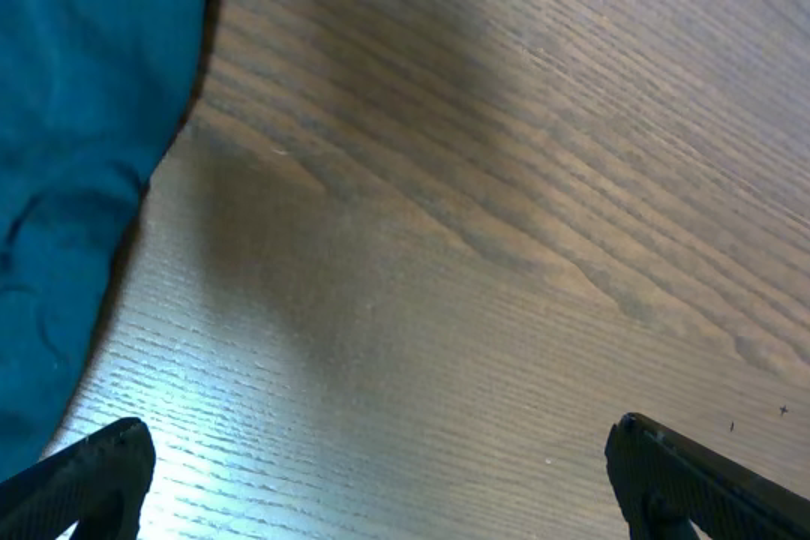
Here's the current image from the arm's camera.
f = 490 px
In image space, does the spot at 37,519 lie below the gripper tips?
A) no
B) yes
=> B
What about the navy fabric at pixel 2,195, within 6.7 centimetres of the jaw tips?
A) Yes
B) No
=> B
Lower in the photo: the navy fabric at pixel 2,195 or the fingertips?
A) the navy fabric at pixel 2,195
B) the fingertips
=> B
